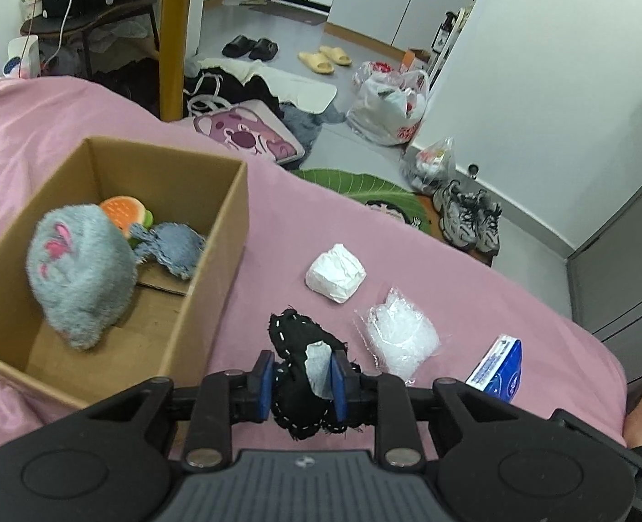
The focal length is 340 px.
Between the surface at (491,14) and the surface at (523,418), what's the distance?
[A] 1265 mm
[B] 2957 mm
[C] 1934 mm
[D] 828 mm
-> A
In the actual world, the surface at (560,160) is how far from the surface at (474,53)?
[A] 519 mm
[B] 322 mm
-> A
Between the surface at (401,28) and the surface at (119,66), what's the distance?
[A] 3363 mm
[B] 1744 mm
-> B
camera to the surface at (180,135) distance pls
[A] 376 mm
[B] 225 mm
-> A
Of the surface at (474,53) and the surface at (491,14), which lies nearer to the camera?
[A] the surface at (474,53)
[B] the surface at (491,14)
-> B
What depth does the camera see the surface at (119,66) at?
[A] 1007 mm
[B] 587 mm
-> A
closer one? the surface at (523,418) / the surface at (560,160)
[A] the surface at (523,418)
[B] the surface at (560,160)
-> A
